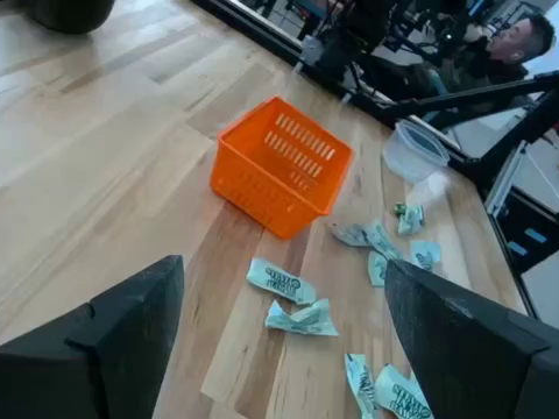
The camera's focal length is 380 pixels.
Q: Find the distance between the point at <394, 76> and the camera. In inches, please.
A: Looks like 67.6 in.
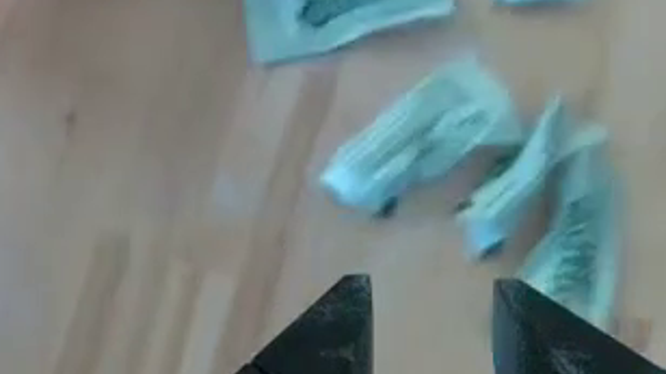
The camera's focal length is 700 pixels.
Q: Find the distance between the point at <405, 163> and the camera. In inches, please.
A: Looks like 7.8 in.
